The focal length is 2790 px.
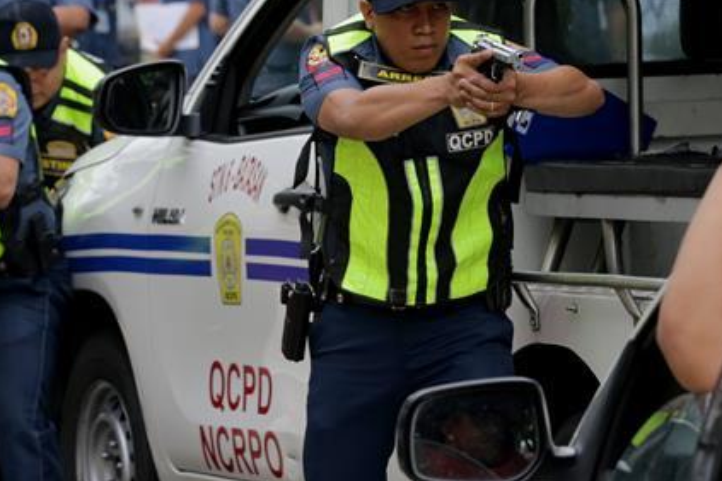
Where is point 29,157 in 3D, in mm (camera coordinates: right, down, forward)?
(-945, -236, 7968)

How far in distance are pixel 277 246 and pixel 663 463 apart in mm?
3556

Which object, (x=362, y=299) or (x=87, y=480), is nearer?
(x=362, y=299)

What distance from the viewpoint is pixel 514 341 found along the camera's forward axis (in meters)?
6.47

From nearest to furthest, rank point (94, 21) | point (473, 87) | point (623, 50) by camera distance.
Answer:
point (473, 87), point (623, 50), point (94, 21)

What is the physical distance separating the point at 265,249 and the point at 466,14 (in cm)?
80

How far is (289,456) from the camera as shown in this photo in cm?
720

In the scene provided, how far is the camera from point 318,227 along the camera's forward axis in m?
6.49

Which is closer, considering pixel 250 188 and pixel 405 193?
pixel 405 193

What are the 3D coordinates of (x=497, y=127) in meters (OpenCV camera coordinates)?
(0.30, -0.25, 6.22)

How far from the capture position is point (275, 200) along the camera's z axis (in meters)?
7.14

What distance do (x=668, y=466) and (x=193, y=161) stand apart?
4180 mm

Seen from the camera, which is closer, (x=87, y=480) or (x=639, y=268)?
(x=639, y=268)

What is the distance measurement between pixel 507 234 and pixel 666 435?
8.37 ft

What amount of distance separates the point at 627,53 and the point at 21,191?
6.39 ft

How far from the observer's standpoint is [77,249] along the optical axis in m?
8.27

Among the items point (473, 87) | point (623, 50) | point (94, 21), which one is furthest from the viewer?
point (94, 21)

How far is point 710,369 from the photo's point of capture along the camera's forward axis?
3.44 m

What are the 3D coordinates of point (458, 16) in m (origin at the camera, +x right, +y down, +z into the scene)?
(0.25, -0.58, 7.14)

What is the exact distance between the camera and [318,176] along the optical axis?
21.6 feet

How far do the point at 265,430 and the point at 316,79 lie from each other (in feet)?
4.51

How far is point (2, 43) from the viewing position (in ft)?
29.1

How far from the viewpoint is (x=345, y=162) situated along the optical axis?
6.29 metres
